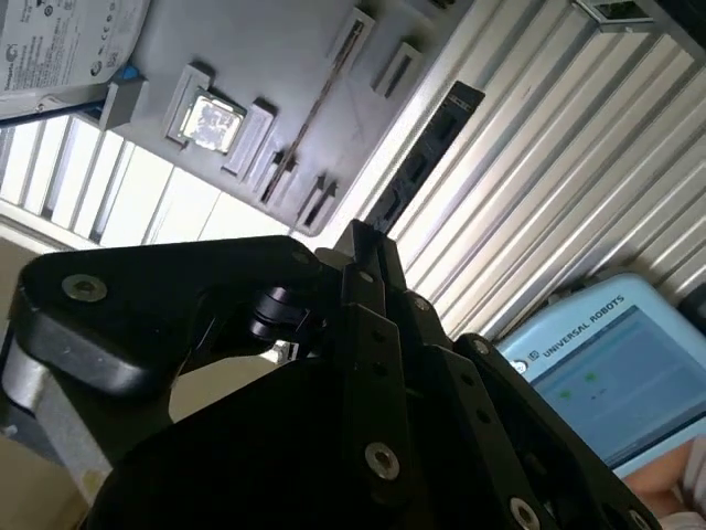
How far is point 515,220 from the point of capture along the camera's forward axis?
35.2 centimetres

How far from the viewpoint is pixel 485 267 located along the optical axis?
0.374m

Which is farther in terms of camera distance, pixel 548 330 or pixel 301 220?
pixel 548 330

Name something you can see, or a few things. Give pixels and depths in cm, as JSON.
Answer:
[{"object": "ram", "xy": [310, 116], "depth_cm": 30.7}]

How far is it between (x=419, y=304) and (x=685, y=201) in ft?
1.124

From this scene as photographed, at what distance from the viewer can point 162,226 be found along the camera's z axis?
357 mm

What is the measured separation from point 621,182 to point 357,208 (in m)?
0.207

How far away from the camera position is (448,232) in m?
0.358

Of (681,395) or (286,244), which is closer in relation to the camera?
(286,244)

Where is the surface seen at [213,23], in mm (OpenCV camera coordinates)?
(-90, -156, 281)

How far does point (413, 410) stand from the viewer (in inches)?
3.39

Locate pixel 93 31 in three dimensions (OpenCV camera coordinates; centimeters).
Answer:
(-13.8, -12.4, 23.0)

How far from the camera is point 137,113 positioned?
0.305 m

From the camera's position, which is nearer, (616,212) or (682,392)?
(616,212)

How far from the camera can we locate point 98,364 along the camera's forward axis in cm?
6.4

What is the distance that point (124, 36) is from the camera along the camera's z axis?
0.261 m

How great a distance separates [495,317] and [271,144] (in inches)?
9.72

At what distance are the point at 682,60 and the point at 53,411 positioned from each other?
39.2cm
